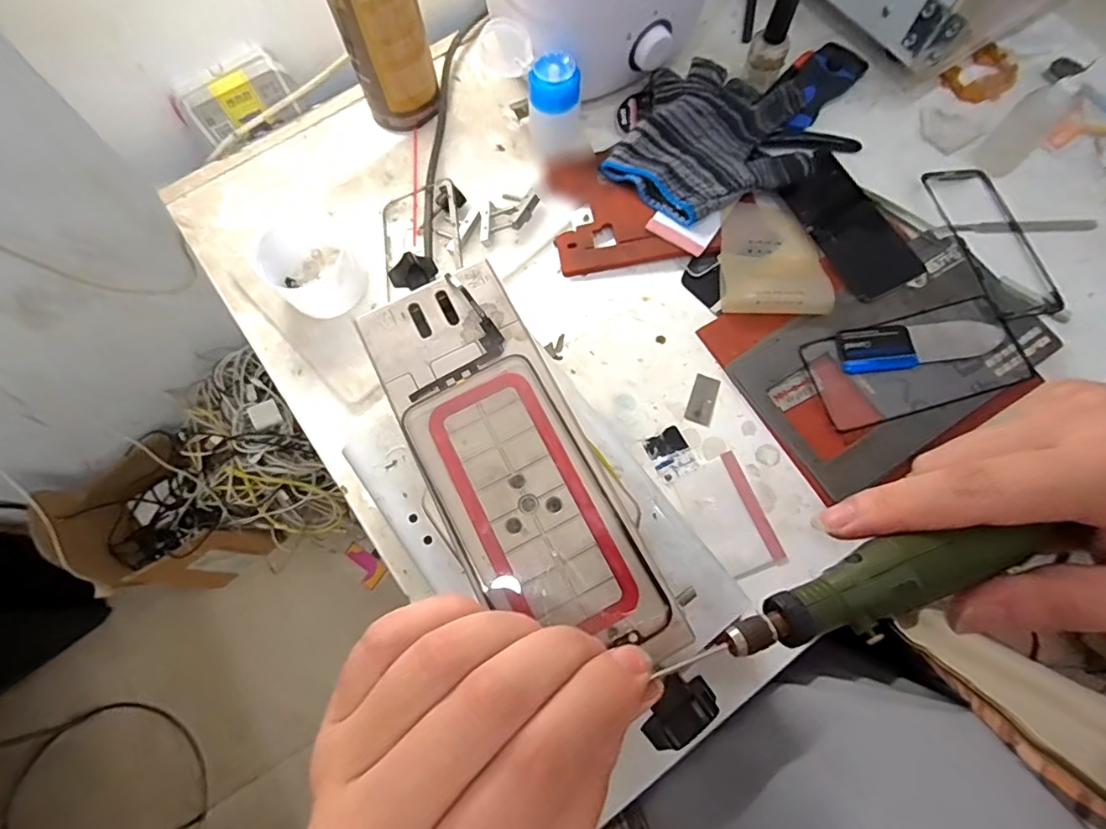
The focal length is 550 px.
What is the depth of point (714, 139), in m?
0.438
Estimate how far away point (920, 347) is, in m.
0.411
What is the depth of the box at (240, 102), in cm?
47.8
